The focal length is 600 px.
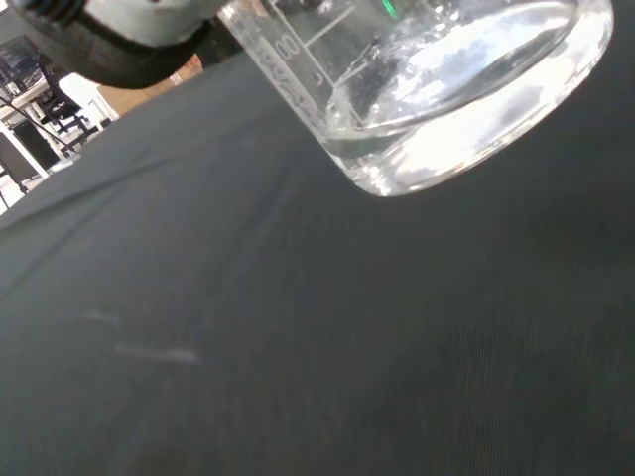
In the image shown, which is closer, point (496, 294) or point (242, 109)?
point (496, 294)

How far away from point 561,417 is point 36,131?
3.843 metres

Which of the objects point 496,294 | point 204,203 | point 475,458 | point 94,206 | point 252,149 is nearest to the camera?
point 475,458

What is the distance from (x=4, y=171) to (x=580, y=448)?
373.2 cm

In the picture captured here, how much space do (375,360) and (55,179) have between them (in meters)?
0.594

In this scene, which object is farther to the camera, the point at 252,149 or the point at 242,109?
the point at 242,109

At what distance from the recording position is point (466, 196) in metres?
0.223

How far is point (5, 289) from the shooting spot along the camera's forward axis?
416 millimetres

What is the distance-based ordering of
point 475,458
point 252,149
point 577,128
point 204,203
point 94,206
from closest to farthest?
point 475,458 < point 577,128 < point 204,203 < point 252,149 < point 94,206

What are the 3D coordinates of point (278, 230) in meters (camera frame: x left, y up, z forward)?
(0.019, 0.004, 0.280)

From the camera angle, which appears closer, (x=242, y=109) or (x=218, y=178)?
(x=218, y=178)

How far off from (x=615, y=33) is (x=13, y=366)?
0.324m

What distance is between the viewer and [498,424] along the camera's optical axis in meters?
0.138

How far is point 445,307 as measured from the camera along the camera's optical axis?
0.178 meters

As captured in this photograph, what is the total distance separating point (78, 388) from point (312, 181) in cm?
14.3

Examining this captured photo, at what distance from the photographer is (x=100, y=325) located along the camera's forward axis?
0.941 feet

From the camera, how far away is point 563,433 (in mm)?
128

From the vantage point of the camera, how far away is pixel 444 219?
218 mm

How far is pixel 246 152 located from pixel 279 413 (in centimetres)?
26.2

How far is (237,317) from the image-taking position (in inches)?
9.13

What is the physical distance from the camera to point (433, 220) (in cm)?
22.1

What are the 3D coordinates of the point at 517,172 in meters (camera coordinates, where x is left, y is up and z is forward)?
(-0.071, 0.024, 0.220)

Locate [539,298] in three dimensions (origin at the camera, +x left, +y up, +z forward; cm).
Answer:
(-5.8, -1.6, 16.3)
